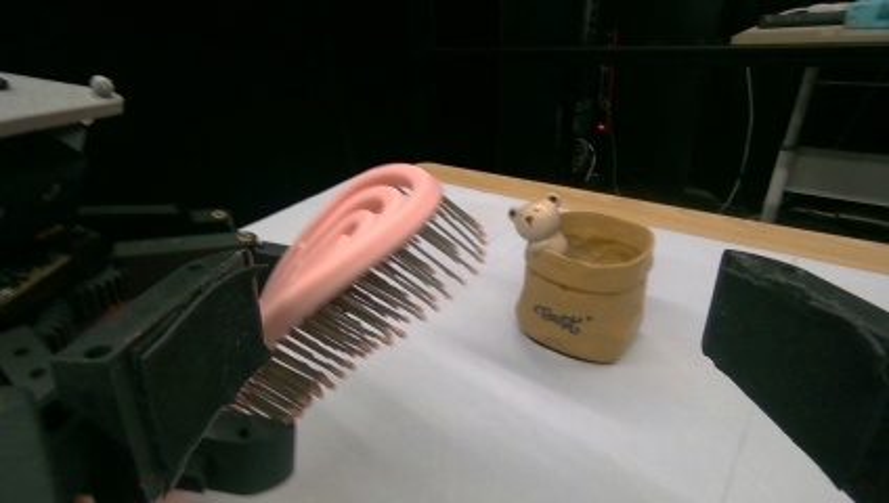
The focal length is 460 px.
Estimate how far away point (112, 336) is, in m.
0.058
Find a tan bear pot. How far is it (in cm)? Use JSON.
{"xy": [581, 294], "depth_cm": 27.0}
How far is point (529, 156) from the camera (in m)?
1.666
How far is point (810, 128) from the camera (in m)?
1.376
